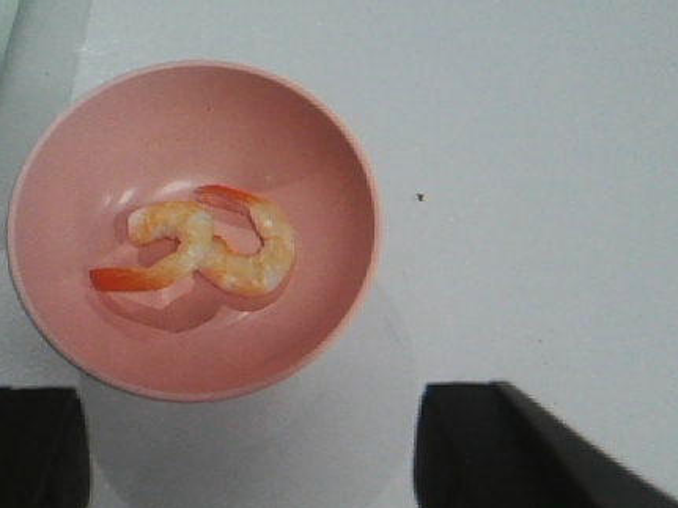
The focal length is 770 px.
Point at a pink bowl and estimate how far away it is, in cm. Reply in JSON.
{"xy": [167, 129], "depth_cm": 32.3}
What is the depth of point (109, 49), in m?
0.38
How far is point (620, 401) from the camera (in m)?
0.31
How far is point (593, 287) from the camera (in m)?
0.33
